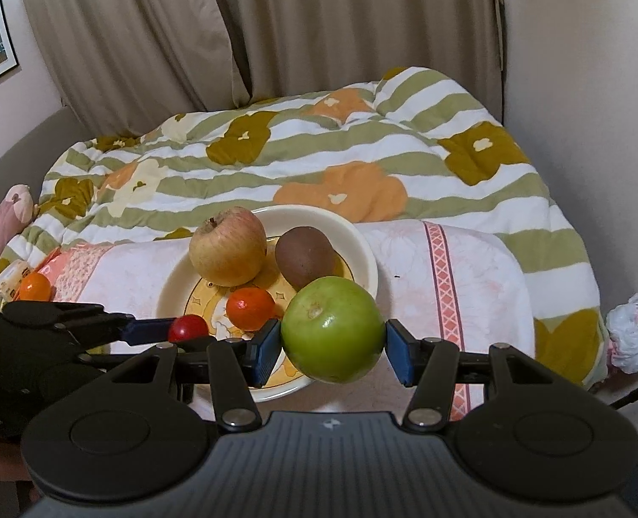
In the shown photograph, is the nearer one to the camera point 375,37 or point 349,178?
point 349,178

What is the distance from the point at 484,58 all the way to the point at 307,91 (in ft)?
2.479

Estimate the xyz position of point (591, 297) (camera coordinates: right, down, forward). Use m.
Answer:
(0.409, 0.062, 0.344)

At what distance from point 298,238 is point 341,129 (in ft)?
2.008

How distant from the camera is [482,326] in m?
0.220

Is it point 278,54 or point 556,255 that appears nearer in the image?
point 556,255

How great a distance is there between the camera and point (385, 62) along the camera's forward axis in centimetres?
108.4

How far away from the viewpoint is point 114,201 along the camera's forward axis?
922 millimetres

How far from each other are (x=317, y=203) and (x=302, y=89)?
81.0cm

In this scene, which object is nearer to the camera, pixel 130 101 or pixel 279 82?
pixel 279 82

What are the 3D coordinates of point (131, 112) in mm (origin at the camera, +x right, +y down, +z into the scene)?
(-999, -765, 1333)

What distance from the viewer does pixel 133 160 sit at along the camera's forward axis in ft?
3.866

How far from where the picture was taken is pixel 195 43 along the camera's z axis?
3.103 ft

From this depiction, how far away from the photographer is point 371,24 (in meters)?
0.970

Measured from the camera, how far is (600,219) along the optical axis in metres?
0.551

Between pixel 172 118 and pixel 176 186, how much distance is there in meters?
0.628

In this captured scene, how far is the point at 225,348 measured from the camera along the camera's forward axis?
9.7 cm

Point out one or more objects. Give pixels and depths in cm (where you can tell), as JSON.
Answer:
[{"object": "crumpled white bag", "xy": [634, 332]}, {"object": "plate", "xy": [368, 252], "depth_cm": 25.6}, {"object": "green apple", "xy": [333, 329], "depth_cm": 12.3}]
